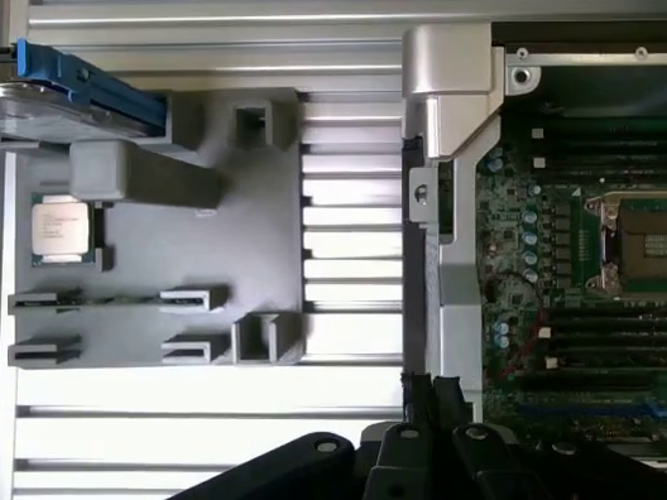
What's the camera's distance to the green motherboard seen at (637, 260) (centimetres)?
35.1
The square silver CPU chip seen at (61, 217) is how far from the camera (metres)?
0.358
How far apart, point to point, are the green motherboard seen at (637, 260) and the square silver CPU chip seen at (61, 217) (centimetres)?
41.6
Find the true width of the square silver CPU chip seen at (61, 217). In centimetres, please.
4.5
